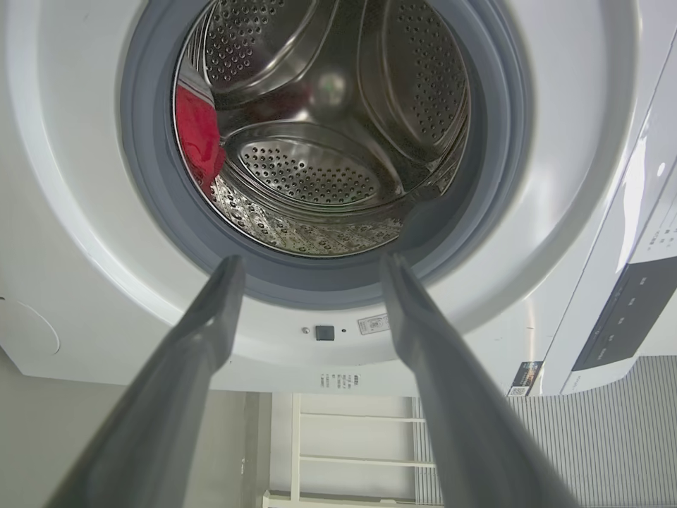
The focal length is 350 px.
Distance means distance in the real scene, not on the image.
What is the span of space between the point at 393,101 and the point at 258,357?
492 mm

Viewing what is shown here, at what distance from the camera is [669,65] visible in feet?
0.787

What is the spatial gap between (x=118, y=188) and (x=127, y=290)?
115 millimetres

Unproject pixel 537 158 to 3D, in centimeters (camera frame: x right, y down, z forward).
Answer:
(16.7, -8.0, 29.6)

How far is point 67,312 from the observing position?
389mm

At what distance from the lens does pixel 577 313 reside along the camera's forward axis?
36.8 cm

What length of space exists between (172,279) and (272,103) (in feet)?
1.350

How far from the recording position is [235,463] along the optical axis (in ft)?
4.458

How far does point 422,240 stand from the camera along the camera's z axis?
0.372m

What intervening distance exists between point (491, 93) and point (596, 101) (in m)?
0.080

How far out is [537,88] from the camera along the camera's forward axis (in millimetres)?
266

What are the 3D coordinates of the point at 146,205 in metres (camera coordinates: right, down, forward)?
(-0.191, -0.048, 0.331)

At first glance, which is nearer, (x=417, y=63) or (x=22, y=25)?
(x=22, y=25)

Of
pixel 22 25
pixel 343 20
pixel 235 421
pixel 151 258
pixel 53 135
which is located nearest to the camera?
pixel 22 25

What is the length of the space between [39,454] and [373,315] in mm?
597

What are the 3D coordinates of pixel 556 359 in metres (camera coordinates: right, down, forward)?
(0.249, 0.121, 0.407)

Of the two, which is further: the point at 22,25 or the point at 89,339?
the point at 89,339

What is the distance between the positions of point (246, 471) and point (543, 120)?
5.611 ft

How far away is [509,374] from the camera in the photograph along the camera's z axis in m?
0.418

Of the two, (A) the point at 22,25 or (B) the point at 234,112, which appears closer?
(A) the point at 22,25

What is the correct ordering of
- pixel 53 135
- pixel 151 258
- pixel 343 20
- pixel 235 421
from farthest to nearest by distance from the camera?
pixel 235 421 > pixel 343 20 > pixel 151 258 > pixel 53 135

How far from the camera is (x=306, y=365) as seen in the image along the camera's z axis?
0.421 metres

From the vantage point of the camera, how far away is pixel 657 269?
0.348 m
